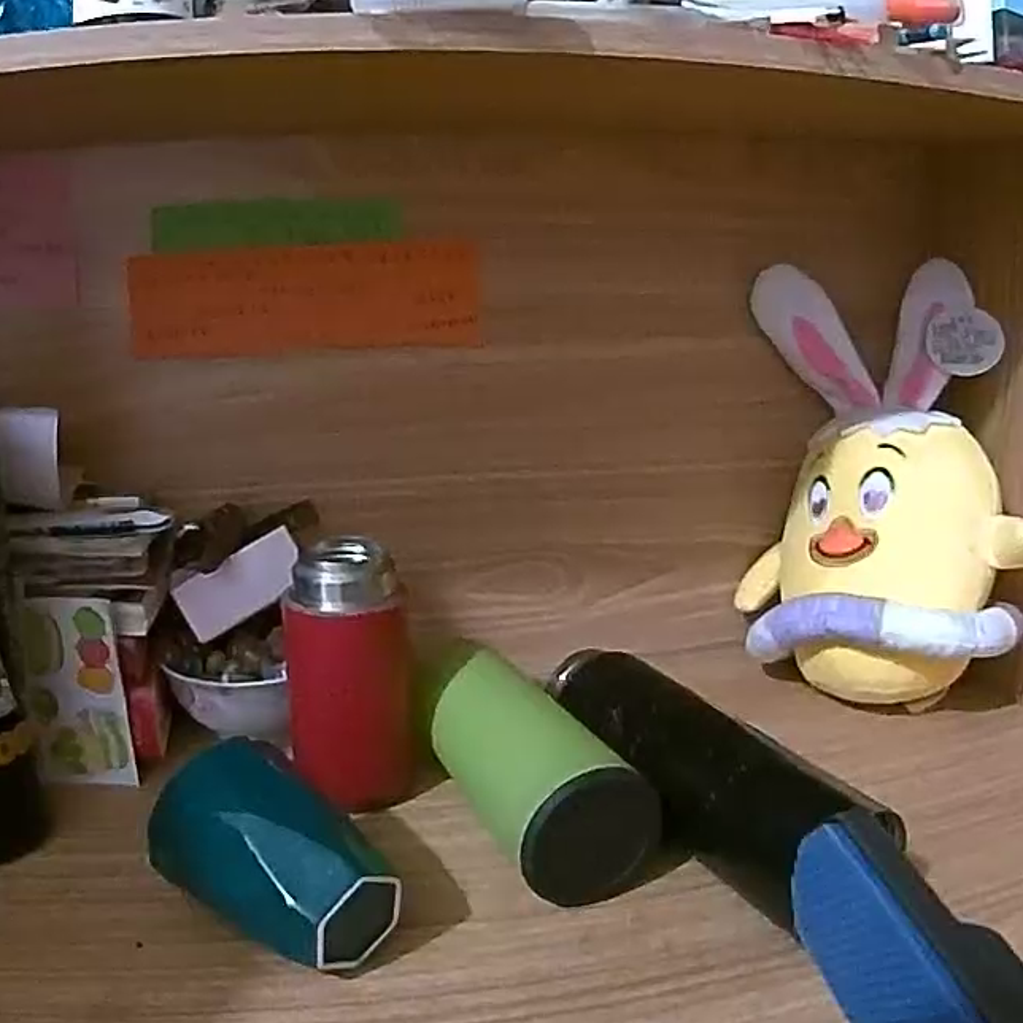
Question: A gripper sweeps horizontally across the image from the left edge to the right edge. Which does it pass first, the teal cup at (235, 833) or the green tumbler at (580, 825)?
Answer: the teal cup

Question: In standard image coordinates, is the x value of the teal cup greater than half the image width?
Answer: no

Question: Pushing the red flask over toward the green tumbler: left or right, camera view?
Answer: right

